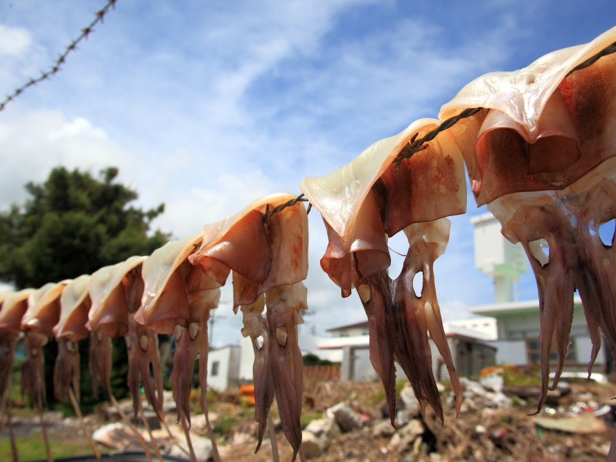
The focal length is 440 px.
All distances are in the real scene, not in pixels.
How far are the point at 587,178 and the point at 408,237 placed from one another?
39cm

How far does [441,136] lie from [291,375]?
0.73 meters

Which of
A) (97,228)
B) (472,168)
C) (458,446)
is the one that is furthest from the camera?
(97,228)

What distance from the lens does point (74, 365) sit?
234 centimetres

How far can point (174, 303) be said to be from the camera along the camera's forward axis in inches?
58.9

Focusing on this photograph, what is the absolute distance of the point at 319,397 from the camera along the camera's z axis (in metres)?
11.2

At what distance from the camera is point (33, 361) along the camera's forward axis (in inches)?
102

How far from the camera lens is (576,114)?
80 centimetres

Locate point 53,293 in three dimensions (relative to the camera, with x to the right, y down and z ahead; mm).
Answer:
(-1359, 334, 2379)

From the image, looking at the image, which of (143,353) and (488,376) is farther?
(488,376)

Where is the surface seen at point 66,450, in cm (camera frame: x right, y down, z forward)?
(-425, 388, 784)

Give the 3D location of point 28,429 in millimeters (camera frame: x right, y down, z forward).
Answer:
(-6110, 4341, 9750)

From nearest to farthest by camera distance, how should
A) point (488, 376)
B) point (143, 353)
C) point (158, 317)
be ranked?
point (158, 317) < point (143, 353) < point (488, 376)

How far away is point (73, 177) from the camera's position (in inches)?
568

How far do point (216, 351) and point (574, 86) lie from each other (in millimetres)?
19718

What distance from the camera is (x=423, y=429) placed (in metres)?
6.47

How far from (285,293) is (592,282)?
2.50 ft

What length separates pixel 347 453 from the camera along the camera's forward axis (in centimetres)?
676

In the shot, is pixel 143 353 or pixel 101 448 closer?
pixel 143 353

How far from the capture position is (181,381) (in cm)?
148

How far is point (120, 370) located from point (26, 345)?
903 centimetres

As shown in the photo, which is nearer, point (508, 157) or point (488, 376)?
point (508, 157)

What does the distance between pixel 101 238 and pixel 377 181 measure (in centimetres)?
1213
